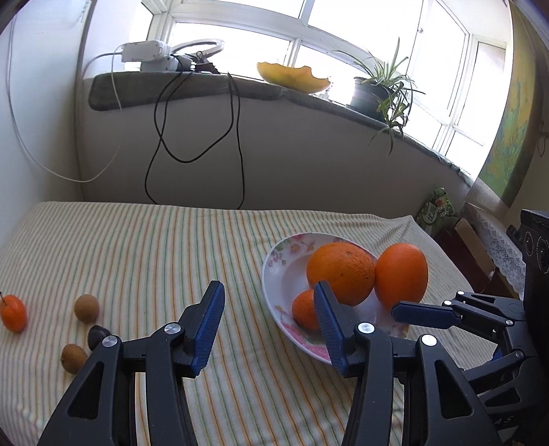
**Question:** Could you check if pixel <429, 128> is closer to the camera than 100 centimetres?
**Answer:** No

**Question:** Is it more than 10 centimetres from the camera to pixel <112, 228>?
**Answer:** Yes

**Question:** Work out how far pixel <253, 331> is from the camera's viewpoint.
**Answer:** The image puts pixel <253, 331> at a depth of 18.5 centimetres.

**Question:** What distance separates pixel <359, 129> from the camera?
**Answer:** Pixel <359, 129> lies at roughly 51.0 centimetres from the camera.

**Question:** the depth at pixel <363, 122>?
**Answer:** The range from the camera to pixel <363, 122> is 50.0 centimetres.

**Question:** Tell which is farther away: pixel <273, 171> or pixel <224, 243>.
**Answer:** Of pixel <273, 171> and pixel <224, 243>, the one with the larger depth is pixel <273, 171>.

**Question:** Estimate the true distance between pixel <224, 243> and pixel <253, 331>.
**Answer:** The 3D distance between pixel <224, 243> and pixel <253, 331> comes to 11.9 centimetres.

